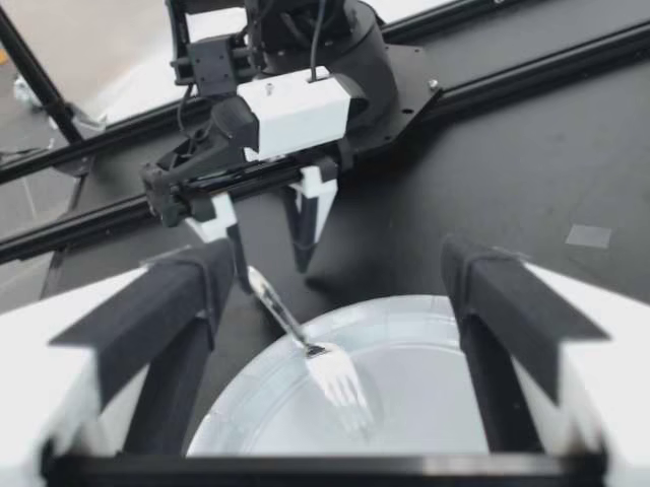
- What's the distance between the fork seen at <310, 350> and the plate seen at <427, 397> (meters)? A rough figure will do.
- Around 0.09 m.
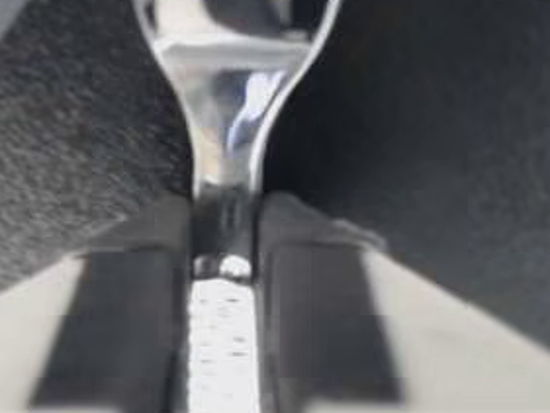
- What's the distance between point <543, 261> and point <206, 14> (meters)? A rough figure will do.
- Around 0.06 m.
